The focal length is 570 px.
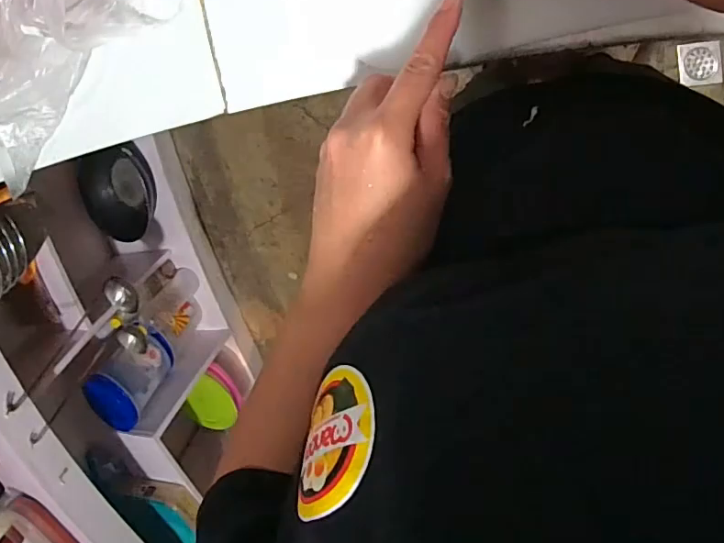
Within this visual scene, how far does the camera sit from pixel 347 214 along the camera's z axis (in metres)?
0.276

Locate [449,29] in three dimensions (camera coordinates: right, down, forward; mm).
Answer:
(39, -120, 260)

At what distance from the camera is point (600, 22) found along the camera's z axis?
271 mm

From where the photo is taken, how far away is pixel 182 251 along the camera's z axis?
1.572m

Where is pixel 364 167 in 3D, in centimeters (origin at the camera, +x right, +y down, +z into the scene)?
(0.0, -4.8, 26.4)

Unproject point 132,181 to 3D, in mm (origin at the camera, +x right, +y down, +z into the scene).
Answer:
(-633, -215, 1427)

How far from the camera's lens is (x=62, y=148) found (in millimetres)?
445

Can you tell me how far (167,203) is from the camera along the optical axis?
1.488 metres

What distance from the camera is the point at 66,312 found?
1224 mm

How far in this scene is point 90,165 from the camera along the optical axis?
1442 mm

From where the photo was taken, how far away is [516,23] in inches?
11.13

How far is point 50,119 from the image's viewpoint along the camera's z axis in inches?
15.66
